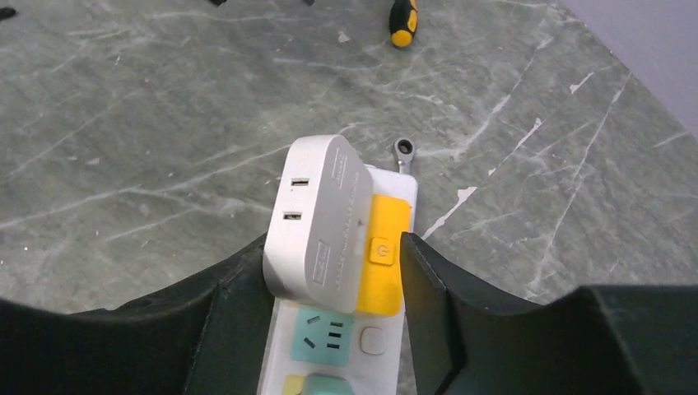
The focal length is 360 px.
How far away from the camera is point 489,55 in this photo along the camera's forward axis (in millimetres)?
362

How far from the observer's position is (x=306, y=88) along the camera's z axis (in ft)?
0.977

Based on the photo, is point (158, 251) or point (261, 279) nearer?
point (261, 279)

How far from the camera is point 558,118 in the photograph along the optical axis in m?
0.359

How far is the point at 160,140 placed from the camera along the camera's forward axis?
0.840ft

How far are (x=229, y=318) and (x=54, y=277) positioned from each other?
0.198 m

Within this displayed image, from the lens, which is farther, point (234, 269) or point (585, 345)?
point (234, 269)

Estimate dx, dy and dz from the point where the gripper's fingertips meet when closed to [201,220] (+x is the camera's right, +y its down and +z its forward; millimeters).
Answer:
(-101, -2, 98)

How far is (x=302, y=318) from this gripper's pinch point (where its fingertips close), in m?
0.086

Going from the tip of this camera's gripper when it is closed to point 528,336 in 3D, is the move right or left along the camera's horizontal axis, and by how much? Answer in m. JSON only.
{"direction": "right", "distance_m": 0.028}

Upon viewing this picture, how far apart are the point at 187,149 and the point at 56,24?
13.7 cm

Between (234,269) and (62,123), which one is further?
(62,123)

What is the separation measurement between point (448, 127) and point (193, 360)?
0.959 ft

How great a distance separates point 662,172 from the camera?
0.374 m

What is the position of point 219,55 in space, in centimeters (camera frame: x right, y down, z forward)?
(-11.0, -11.4, 28.8)

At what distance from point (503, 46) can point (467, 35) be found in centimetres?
4.2

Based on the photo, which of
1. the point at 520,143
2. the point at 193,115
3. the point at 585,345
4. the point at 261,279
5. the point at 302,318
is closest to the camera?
the point at 585,345

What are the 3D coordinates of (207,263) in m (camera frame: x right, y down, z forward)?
(-0.099, 0.046, 0.240)

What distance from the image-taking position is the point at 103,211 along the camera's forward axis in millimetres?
233

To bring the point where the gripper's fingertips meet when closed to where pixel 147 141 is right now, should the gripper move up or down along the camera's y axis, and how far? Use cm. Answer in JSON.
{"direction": "up", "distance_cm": 5.8}

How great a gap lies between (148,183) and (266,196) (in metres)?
0.080

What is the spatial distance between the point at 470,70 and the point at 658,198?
234 millimetres

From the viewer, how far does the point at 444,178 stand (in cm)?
30.5

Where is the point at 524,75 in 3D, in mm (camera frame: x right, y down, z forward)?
(174, -124, 365)

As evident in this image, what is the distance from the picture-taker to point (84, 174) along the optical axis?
0.777ft

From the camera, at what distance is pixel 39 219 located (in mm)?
223

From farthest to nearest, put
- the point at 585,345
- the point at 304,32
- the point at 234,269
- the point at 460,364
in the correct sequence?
the point at 304,32
the point at 234,269
the point at 460,364
the point at 585,345
